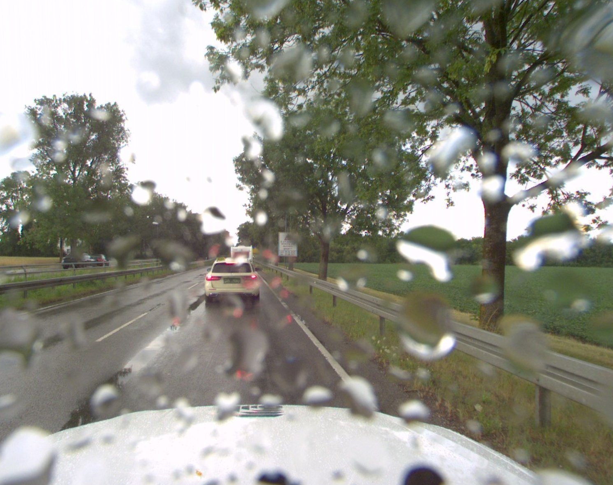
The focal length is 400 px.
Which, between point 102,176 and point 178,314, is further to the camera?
point 102,176

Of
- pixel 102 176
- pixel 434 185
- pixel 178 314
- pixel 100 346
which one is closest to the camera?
pixel 100 346

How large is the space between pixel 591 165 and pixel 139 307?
12.6 meters

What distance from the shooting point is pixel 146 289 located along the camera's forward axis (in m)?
18.5

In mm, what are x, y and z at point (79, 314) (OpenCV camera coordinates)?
(-6382, 1987, 10272)

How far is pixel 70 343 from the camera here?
6545mm

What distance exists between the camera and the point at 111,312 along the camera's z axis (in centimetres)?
1047

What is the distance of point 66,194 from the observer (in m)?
51.3

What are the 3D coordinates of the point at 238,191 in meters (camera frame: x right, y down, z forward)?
(-5.40, -3.80, 29.97)

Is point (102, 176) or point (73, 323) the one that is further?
point (102, 176)

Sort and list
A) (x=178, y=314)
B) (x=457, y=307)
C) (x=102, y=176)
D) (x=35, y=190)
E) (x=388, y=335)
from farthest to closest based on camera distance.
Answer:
(x=102, y=176) → (x=35, y=190) → (x=457, y=307) → (x=178, y=314) → (x=388, y=335)

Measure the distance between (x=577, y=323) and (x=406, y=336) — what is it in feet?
40.8

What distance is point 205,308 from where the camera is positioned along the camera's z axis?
11719mm

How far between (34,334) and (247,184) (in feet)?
67.1

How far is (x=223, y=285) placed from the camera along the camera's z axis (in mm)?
12225

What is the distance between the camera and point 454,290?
1304 inches

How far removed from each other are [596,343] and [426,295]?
47.2ft

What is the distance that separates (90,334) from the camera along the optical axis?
7389 mm

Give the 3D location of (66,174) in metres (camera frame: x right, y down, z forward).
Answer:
(-34.66, -9.72, 53.10)

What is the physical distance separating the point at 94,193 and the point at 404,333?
57314 mm

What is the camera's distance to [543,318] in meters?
18.4

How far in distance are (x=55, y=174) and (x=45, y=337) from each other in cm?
4983

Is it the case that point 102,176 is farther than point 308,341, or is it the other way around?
point 102,176
